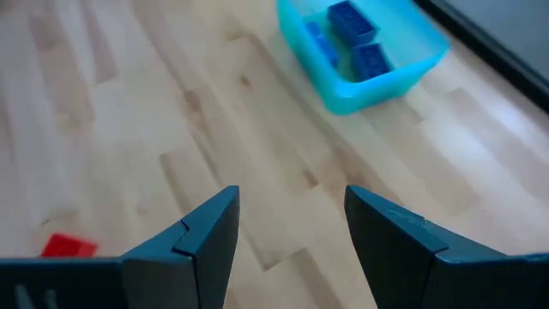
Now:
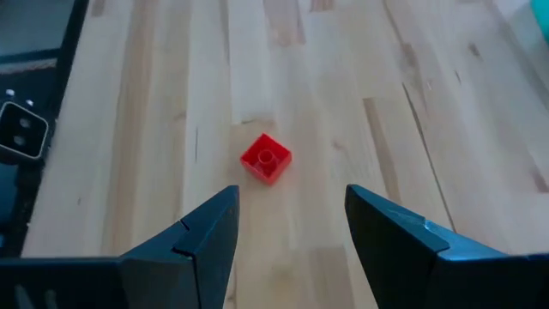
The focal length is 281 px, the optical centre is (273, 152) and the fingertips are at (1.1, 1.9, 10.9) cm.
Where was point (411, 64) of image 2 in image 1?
[195, 109]
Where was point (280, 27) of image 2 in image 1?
[68, 109]
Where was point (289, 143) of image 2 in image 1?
[94, 227]
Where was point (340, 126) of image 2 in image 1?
[141, 191]
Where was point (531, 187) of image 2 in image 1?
[305, 186]
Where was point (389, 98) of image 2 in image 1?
[181, 147]
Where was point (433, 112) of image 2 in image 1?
[220, 147]
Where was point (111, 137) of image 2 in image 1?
out of view
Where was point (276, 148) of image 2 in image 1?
[70, 242]
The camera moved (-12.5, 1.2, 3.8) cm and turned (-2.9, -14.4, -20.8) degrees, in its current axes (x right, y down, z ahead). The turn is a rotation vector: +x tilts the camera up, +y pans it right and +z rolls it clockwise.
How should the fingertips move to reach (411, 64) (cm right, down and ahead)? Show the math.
In image 1: (195, 109)
Lens distortion: small
Corrected for the turn = (195, 109) rotated by (2.9, 14.4, 20.8) degrees = (288, 84)
Disparity in x = 288 − 411 = -123 px
Pixels from centre = 288 − 273 = 15 px
Depth = (focal length × move right − pixels from centre × move ahead) / disparity = (281 × (-12.5) − 15 × 3.8) / (-123) = (-3512.5 − 57) / (-123) = -3569.5 / (-123) = 29.0 cm
Right of the camera ≈ 14.4 cm
Down from the camera ≈ -9.2 cm
From the fingertips = (right, down, depth) − fingertips = (14.4, -9.2, 29.0) − (1.1, 1.9, 10.9) = (13.3, -11.1, 18.1) cm
Would the fingertips close on that exact spot? no
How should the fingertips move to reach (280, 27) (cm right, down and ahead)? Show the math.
In image 1: (68, 109)
Lens distortion: small
Corrected for the turn = (68, 109) rotated by (2.9, 14.4, 20.8) degrees = (184, 50)
Disparity in x = 184 − 280 = -96 px
Pixels from centre = 184 − 273 = -89 px
Depth = (focal length × move right − pixels from centre × move ahead) / disparity = (281 × (-12.5) − (-89) × 3.8) / (-96) = (-3512.5 − (-338.2)) / (-96) = -3174.3 / (-96) = 33.1 cm
Right of the camera ≈ 0.8 cm
Down from the camera ≈ -14.9 cm
From the fingertips = (right, down, depth) − fingertips = (0.8, -14.9, 33.1) − (1.1, 1.9, 10.9) = (-0.3, -16.8, 22.2) cm
Would the fingertips close on that exact spot? no
